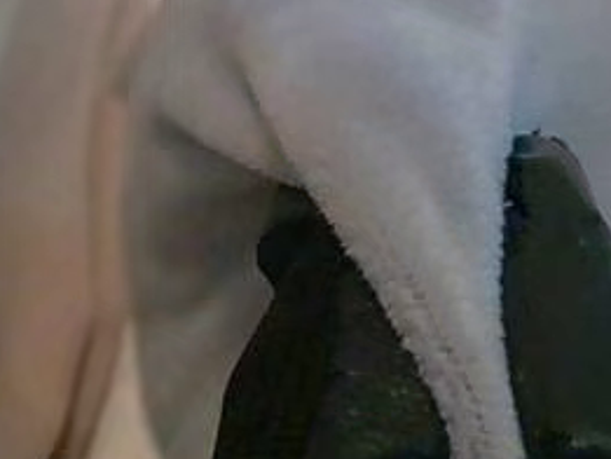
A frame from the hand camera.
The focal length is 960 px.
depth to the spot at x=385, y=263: 66 millimeters.
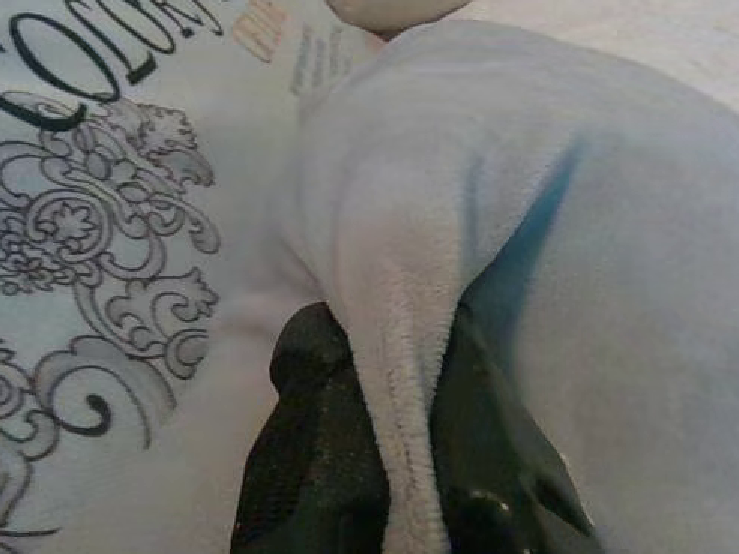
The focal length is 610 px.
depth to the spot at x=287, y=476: 61 millimeters.
